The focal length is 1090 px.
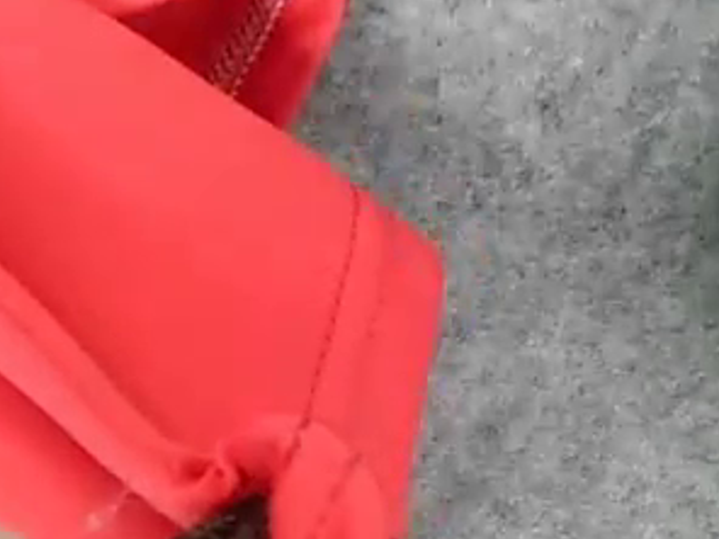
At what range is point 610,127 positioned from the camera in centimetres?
19.8

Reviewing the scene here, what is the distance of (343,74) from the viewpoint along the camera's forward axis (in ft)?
0.63

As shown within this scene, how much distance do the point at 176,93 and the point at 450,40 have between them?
6.0 cm

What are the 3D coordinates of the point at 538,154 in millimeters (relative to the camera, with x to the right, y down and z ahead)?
(32, -21, 199)

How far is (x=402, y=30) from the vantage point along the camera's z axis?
0.626 ft

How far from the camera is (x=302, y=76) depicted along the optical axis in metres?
0.18

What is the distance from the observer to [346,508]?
0.12 meters

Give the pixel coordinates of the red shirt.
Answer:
(8, 214)

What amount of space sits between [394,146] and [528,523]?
8.3 centimetres

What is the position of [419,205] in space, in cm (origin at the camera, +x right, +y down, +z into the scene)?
(1.1, -1.2, 20.0)

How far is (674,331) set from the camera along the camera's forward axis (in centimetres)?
21.1

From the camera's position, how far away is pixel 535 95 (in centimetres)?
19.5

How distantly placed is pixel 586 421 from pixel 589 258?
3.4 cm

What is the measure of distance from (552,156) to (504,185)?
10 millimetres

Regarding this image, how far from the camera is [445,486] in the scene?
0.22 m

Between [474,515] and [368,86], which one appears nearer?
[368,86]
